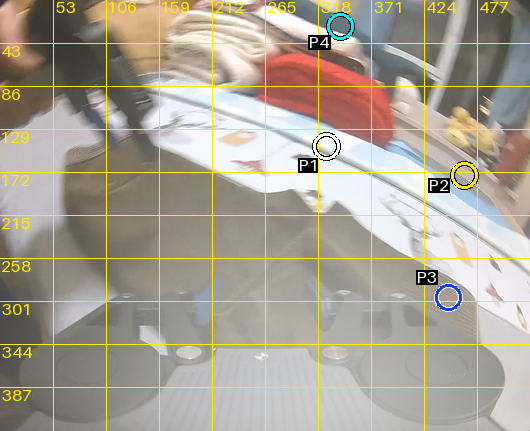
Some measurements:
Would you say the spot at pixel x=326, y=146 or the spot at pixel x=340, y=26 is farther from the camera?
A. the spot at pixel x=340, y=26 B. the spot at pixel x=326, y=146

A.

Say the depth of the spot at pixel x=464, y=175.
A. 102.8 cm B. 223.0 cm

A.

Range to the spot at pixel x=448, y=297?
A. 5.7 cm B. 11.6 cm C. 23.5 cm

C.

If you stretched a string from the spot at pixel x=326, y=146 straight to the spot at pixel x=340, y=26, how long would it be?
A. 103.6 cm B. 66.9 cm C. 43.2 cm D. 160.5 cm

B.

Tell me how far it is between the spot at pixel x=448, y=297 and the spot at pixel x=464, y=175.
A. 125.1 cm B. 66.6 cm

A.

